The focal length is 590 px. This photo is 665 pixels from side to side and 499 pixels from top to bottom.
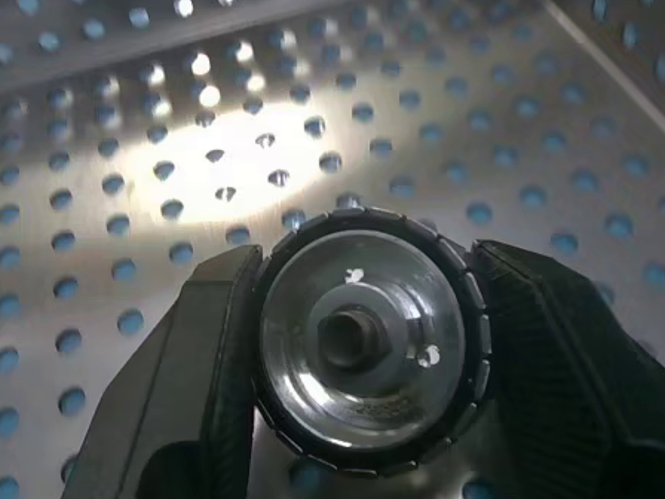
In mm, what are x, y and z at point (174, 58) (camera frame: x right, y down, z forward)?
(-53, -64, 189)

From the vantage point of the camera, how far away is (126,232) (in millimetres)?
155

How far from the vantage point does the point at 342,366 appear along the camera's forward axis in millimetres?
94

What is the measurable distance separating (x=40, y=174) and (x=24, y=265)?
0.032 meters

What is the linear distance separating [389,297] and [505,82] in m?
0.108

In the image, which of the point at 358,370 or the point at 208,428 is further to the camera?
the point at 358,370

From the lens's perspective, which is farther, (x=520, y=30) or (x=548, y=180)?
(x=520, y=30)

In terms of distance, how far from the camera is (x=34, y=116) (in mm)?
181

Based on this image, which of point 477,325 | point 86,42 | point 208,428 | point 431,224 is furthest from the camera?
point 86,42

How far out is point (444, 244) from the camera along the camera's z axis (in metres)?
0.097

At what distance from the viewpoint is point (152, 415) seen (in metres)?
0.065

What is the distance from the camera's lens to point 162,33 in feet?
0.620

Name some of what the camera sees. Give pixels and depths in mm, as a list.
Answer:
- roller (362, 348): 93 mm

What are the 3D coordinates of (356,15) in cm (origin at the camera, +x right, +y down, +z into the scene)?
(0.8, -8.0, 19.5)

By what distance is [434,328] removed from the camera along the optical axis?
0.096 metres

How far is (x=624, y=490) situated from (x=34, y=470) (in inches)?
4.44

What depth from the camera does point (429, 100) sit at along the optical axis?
17.5 cm
